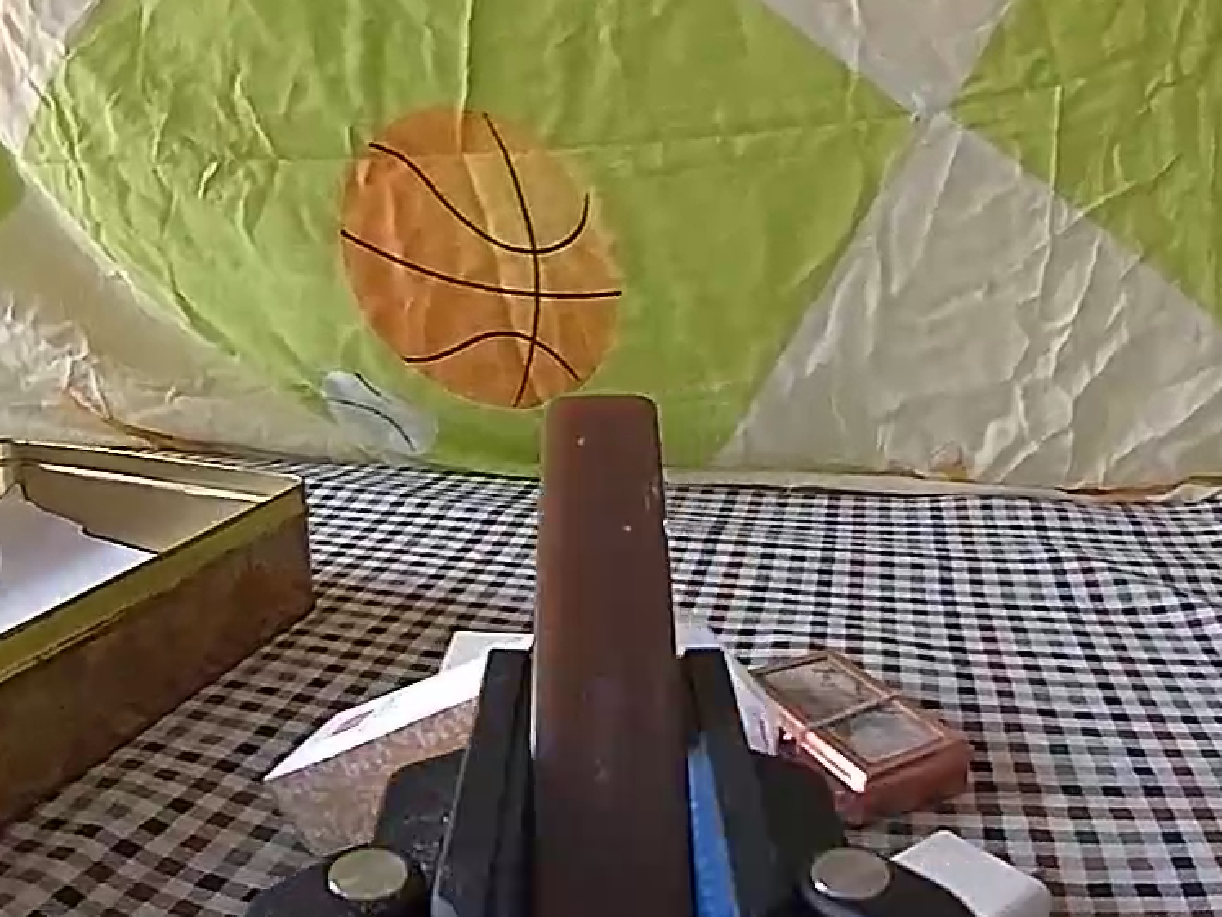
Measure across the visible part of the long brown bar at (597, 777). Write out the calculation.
Real size ≈ 1.5 cm
Edges: (533, 777), (683, 777)
Apparent size = 683 - 533 = 150 px
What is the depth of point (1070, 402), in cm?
50.4
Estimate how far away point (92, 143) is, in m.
0.54
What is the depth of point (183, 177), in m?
0.54
